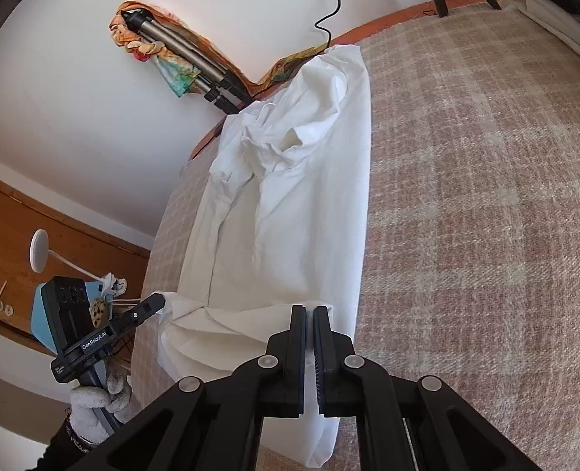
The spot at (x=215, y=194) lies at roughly 0.290 m from the camera.
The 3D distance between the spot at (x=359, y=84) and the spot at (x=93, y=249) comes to 1.670 m.
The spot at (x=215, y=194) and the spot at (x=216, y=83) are 0.236 m apart.
